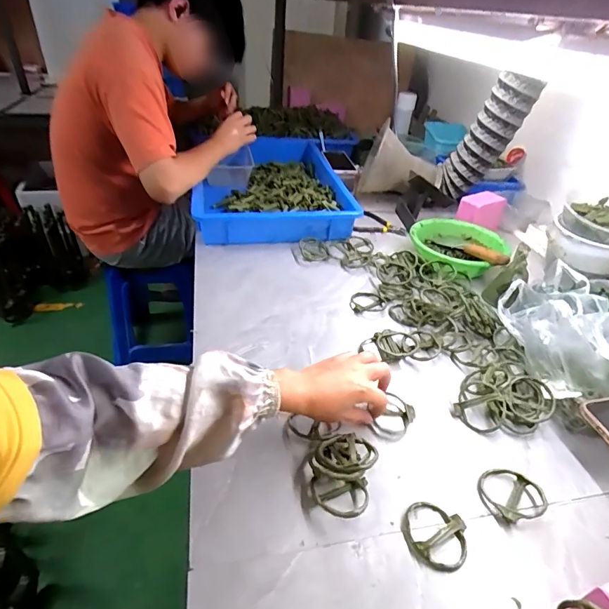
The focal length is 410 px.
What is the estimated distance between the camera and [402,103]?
1413 mm

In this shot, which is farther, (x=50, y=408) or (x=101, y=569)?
(x=101, y=569)

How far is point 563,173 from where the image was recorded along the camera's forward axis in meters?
1.06

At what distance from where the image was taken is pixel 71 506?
320 mm

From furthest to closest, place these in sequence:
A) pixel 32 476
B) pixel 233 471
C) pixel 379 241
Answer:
pixel 379 241 > pixel 233 471 > pixel 32 476

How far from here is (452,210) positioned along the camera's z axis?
108.7cm

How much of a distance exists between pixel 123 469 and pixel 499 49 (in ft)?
3.58

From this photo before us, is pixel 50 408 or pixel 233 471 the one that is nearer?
pixel 50 408

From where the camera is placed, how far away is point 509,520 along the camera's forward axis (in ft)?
1.45

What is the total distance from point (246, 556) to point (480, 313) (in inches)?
20.54

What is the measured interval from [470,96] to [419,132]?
1.057ft

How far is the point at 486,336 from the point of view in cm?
70.1

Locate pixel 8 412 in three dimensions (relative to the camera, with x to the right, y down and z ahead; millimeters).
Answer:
(-193, 71, 266)

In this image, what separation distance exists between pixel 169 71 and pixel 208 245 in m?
0.81

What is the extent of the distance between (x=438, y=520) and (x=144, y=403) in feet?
1.09

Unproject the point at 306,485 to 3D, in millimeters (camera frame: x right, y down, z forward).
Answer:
(2, 208, 469)

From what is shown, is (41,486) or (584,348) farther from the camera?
(584,348)

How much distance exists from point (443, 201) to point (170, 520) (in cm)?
113.7

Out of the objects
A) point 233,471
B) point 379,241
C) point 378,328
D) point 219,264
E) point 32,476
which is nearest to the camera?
point 32,476

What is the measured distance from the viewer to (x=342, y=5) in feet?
5.41

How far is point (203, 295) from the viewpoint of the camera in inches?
30.02

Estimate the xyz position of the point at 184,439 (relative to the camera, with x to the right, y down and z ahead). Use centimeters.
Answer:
(-11.5, 13.0, 39.2)

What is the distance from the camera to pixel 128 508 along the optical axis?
3.678 feet
